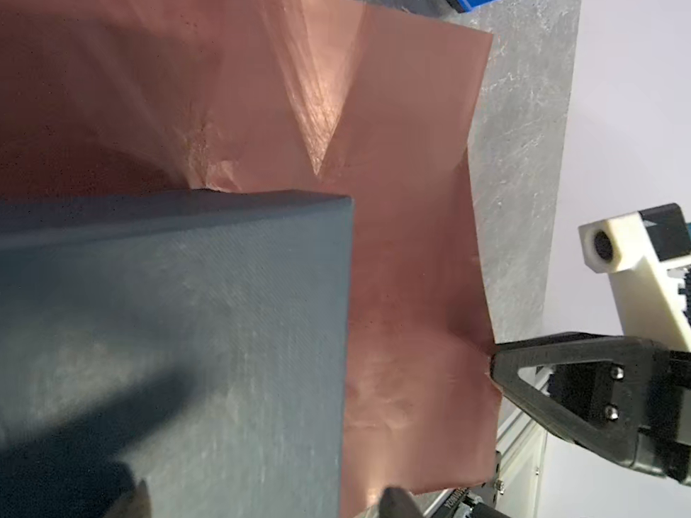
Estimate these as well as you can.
(1) The point at 501,97 is how far from the point at 264,125, in inches? A rough figure will do. Tell me briefly.
Solution: The straight-line distance between the point at 264,125 and the point at 501,97 is 11 inches.
(2) What's the z-distance of the point at 617,263 from the camera, in inches? A rough figure will do. Tell me briefly.
Solution: The range from the camera to the point at 617,263 is 13 inches.
(3) The point at 209,276 to the point at 668,441, how far, in inches? A rough figure will do. Tell me briefly.
Solution: The point at 209,276 and the point at 668,441 are 11 inches apart.
(4) i need the depth for the point at 264,125
Report lengths in inches. A rough figure will do. Tell me briefly.
Solution: The point at 264,125 appears at a camera distance of 8 inches.
(5) depth of the point at 501,97
Report lengths in inches. A rough figure will do. Tell me briefly.
Solution: The point at 501,97 lies at roughly 17 inches from the camera.
(6) how far away is the point at 668,441 from the camera in this shot
Report lengths in inches. A rough figure will do. Tell me briefly.
Solution: The range from the camera to the point at 668,441 is 12 inches.
